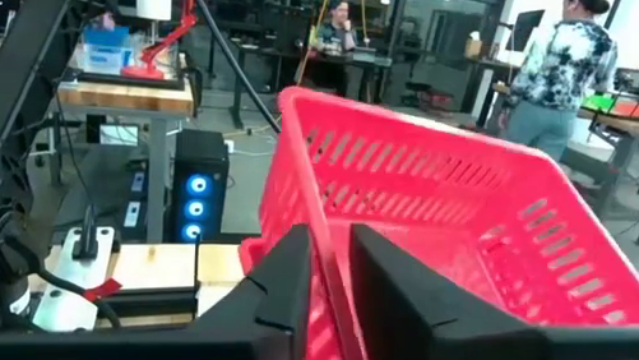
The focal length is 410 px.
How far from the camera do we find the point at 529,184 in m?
0.25

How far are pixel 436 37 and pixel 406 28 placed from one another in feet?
1.12

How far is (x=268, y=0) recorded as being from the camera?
13.030ft

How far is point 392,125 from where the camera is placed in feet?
0.65

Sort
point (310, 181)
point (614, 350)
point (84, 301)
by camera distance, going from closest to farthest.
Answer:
point (614, 350), point (310, 181), point (84, 301)

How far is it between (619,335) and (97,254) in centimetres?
51.4

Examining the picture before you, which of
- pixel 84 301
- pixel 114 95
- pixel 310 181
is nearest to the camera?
pixel 310 181

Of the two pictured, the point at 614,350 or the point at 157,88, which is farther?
the point at 157,88

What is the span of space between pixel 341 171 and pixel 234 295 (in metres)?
0.14

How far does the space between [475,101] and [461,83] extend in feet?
0.86

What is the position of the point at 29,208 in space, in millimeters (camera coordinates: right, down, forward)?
(-239, 24, 330)

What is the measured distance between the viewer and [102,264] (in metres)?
0.45

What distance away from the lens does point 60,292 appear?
384 millimetres

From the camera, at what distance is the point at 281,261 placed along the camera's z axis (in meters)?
0.08

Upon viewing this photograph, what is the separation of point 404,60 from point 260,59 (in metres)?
1.56

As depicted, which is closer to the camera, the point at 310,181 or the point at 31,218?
the point at 310,181

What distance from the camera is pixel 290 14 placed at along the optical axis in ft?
12.69

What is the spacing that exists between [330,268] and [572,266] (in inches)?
6.76

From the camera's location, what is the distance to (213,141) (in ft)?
7.06

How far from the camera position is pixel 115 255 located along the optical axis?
47.9 cm

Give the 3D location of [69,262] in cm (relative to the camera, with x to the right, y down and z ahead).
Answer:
(-27.5, 9.0, 44.1)

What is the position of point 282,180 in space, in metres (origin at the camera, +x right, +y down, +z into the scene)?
(-0.014, 0.000, 0.150)
